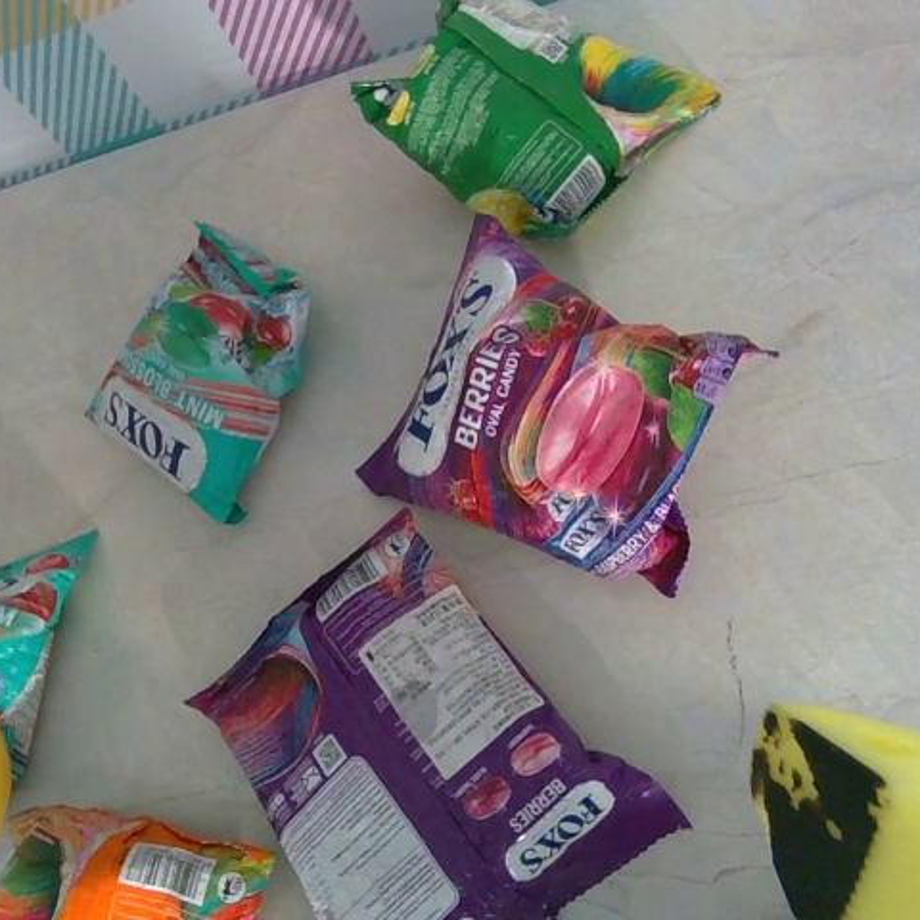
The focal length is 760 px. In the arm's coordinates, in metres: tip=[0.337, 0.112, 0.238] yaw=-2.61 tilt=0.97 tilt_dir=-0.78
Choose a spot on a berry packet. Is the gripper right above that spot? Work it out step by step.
Berry packet: pixel (422, 781)
Where the gripper would land: (577, 800)
Error right in the picture ~ -0.055 m
Error up in the picture ~ 0.008 m
Picture right, in the arm's axes = (cos(yaw), sin(yaw)) = (cos(-2.61), sin(-2.61)) = (-0.862, -0.507)
Picture up, in the arm's axes = (-sin(yaw), cos(yaw)) = (0.507, -0.862)
Move = error right * picture right + error up * picture up = -0.055 * (-0.862, -0.507) + 0.008 * (0.507, -0.862) = (0.051, 0.021) m
New position = tip + move = (0.337, 0.112) + (0.051, 0.021) = (0.388, 0.133) m
Length of the move = sqrt(0.051**2 + 0.021**2) = 0.055 m
Lined up (within 0.02 m)? 0.055 >= 0.02, so no
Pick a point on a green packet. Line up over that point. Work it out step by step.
Green packet: pixel (529, 114)
Where the gripper would land: (577, 800)
Error right in the picture ~ 0.020 m, after correcting for the viewing angle (in raw pixels, the point is left of the landing spot)
Error up in the picture ~ 0.290 m
Picture right, in the arm's axes = (cos(yaw), sin(yaw)) = (cos(-2.61), sin(-2.61)) = (-0.862, -0.507)
Picture up, in the arm's axes = (-sin(yaw), cos(yaw)) = (0.507, -0.862)
Move = error right * picture right + error up * picture up = 0.020 * (-0.862, -0.507) + 0.290 * (0.507, -0.862) = (0.130, -0.260) m
New position = tip + move = (0.337, 0.112) + (0.130, -0.260) = (0.467, -0.148) m
Length of the move = sqrt(0.130**2 + (-0.260)**2) = 0.291 m
Lined up already (within 0.02 m)? 0.291 >= 0.02, so no
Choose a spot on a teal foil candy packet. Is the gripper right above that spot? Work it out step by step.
Teal foil candy packet: pixel (209, 363)
Where the gripper would land: (577, 800)
Error right in the picture ~ -0.152 m
Error up in the picture ~ 0.202 m
Picture right, in the arm's axes = (cos(yaw), sin(yaw)) = (cos(-2.61), sin(-2.61)) = (-0.862, -0.507)
Picture up, in the arm's axes = (-sin(yaw), cos(yaw)) = (0.507, -0.862)
Move = error right * picture right + error up * picture up = -0.152 * (-0.862, -0.507) + 0.202 * (0.507, -0.862) = (0.233, -0.097) m
New position = tip + move = (0.337, 0.112) + (0.233, -0.097) = (0.570, 0.015) m
Length of the move = sqrt(0.233**2 + (-0.097)**2) = 0.252 m
Lined up (within 0.02 m)? 0.252 >= 0.02, so no
